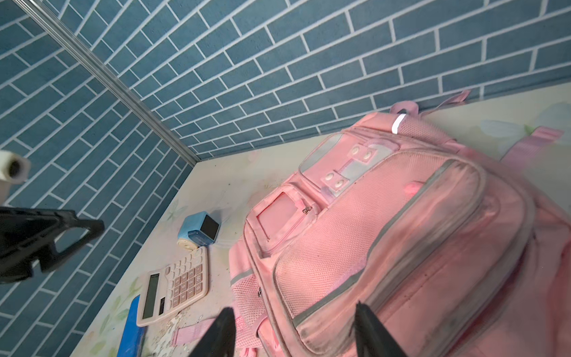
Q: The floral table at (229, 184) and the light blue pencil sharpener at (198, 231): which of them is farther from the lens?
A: floral table
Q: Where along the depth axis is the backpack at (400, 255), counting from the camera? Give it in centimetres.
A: 18.9
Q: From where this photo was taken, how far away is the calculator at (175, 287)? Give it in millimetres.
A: 485
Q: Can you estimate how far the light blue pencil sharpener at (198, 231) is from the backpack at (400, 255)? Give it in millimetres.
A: 443
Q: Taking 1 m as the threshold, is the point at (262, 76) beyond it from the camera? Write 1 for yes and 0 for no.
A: 0
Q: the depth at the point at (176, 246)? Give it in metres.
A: 0.616
